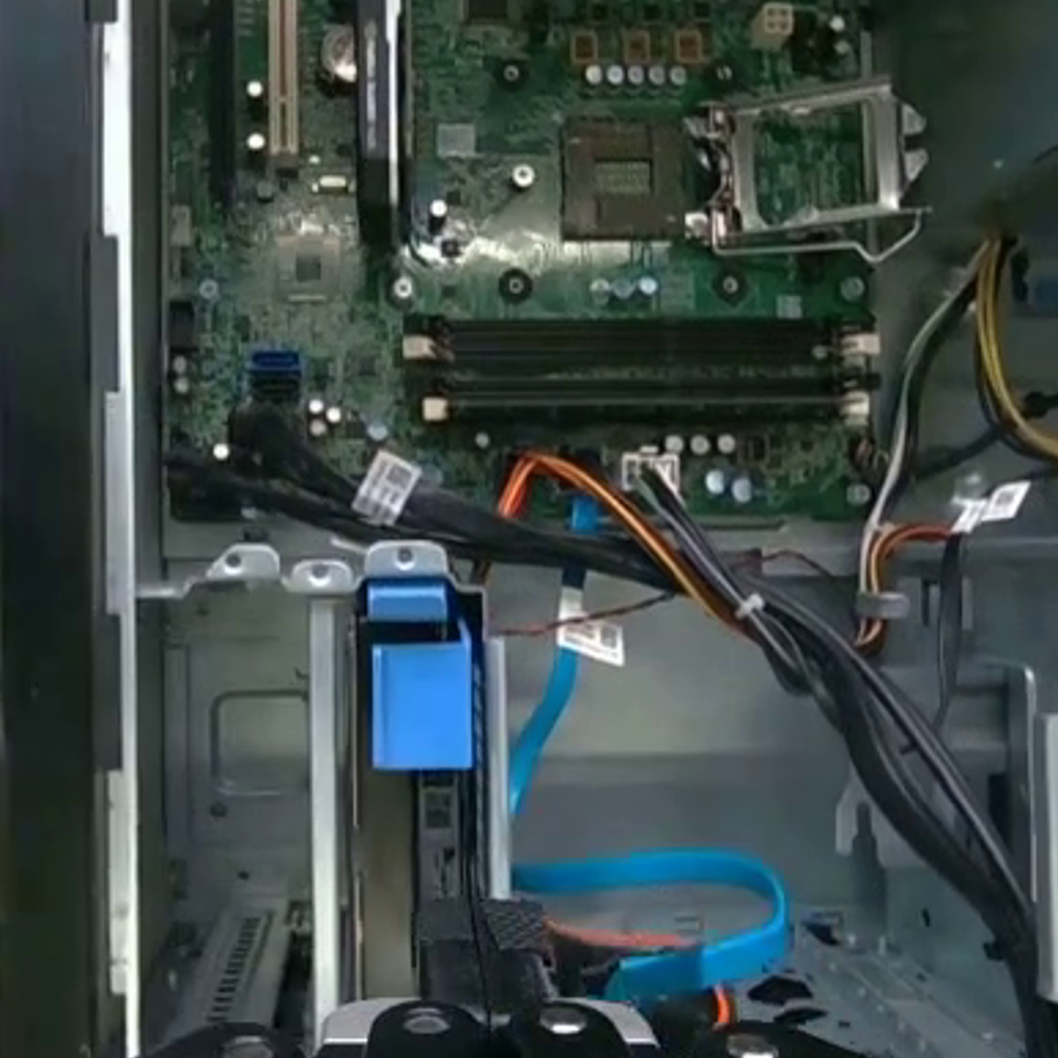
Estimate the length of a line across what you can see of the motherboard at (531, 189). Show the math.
Physical size ≈ 24.2 cm
Opposite edges: (172, 187), (895, 192)
Size in pixels = sqrt((895 - 172)^2 + (192 - 187)^2) = 723 px
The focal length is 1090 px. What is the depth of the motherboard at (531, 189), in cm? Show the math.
Distance = focal length * physical size / size in pixels = 1090 * 24.2 / 723 = 36.5 cm
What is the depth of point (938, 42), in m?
0.343
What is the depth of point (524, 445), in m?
0.357
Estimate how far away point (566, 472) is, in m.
0.336
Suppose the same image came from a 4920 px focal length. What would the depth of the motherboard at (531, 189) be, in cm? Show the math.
Distance = focal length * physical size / size in pixels = 4920 * 24.2 / 723 = 164.7 cm
